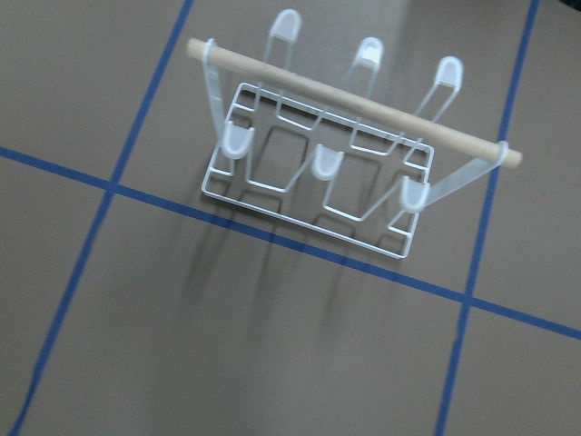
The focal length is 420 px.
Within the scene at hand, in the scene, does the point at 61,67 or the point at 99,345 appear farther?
the point at 61,67

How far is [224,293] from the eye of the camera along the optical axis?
1.433ft

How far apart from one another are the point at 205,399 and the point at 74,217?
0.756ft

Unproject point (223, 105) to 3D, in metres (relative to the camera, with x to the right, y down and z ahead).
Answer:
(-0.076, -0.125, 0.472)

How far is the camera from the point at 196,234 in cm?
44.5

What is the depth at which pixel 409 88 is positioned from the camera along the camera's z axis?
49.4cm

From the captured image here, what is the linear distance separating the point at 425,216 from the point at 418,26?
0.23 metres

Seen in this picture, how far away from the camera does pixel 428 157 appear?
477 millimetres

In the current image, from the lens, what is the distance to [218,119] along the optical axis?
1.300 ft

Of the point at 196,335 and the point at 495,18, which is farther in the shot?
the point at 495,18

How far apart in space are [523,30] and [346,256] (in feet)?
1.20

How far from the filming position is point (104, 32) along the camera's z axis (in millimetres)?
478

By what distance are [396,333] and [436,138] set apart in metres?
0.23

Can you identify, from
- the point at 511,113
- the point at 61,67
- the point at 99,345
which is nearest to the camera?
the point at 99,345

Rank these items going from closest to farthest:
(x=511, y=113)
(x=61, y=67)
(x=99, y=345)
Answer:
(x=99, y=345)
(x=61, y=67)
(x=511, y=113)

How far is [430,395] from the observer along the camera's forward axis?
17.10 inches

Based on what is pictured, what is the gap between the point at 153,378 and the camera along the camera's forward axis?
417mm

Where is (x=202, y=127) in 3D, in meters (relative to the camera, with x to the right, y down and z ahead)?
(-0.099, -0.099, 0.466)

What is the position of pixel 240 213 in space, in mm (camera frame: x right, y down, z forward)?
(-56, -4, 453)

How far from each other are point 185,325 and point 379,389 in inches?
8.22

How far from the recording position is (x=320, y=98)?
0.30m

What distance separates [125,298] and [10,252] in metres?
0.13
